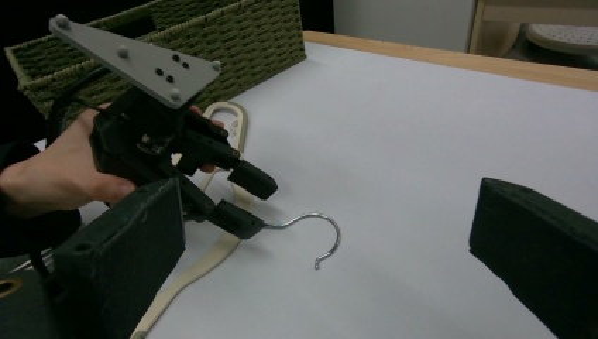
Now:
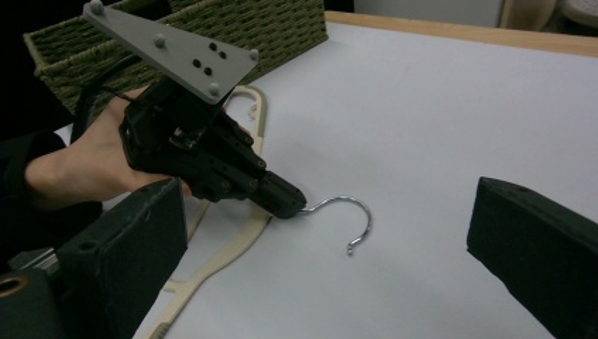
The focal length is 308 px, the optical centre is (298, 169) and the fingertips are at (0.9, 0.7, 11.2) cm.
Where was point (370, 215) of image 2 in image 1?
[338, 231]
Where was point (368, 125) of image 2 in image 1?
[342, 140]
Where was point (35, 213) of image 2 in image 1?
[12, 220]
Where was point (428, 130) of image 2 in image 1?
[397, 146]
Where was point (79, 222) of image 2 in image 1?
[61, 229]
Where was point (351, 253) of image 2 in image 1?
[318, 268]
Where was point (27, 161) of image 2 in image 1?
[3, 168]
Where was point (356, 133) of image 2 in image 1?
[330, 149]
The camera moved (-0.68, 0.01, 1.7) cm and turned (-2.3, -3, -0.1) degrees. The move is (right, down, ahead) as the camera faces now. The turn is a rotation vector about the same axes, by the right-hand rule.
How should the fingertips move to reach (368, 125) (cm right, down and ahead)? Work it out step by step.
Match in image 1: (342, 140)
Lens distortion: small
Without the rotation = (342, 140) rotated by (2.3, 3, 0.1) degrees = (359, 127)
Shift in x = 359 − 368 = -9 px, too small to triangulate
Estimated depth ≈ 31.7 cm
Right of the camera = (x − centre x) × depth / focal length = (368 − 298) × 31.7 / 308 = 7.2 cm
Down from the camera = (y − centre y) × depth / focal length = (125 − 169) × 31.7 / 308 = -4.5 cm
Offset = (right, down, depth) − fingertips = (7.2, -4.5, 31.7) − (0.9, 0.7, 11.2) = (6.3, -5.2, 20.5) cm
Would the fingertips close on that exact spot? no
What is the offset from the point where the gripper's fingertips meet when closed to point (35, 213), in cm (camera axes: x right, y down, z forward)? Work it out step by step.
Match in image 1: (12, 220)
Lens distortion: small
Without the rotation = (12, 220) rotated by (2.3, 3, 0.1) degrees = (42, 205)
Shift in y = 205 − 213 = -8 px, too small to triangulate
Estimated depth ≈ 23.1 cm
Right of the camera ≈ -19.9 cm
Down from the camera ≈ 3.4 cm
Offset = (right, down, depth) − fingertips = (-19.9, 3.4, 23.1) − (0.9, 0.7, 11.2) = (-20.8, 2.7, 11.9) cm
Would the fingertips close on that exact spot? no
